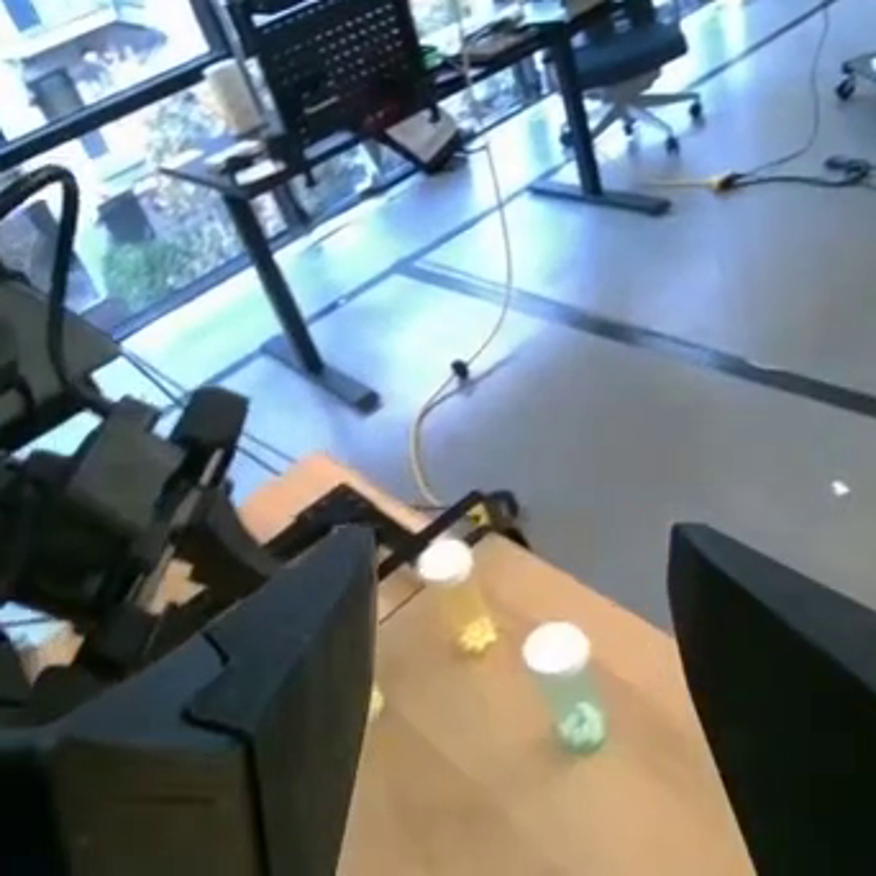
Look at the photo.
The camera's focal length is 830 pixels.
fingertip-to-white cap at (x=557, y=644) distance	10.0in
